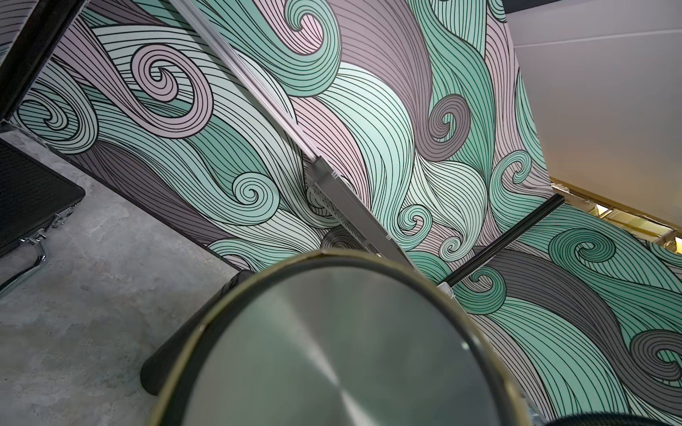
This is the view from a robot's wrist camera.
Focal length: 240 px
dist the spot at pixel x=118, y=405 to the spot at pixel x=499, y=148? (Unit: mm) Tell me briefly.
Straight line: 1016mm.
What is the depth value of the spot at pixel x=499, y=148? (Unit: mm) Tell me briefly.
749mm from the camera.
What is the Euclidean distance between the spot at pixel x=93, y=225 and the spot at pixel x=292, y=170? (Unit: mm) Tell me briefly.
417mm
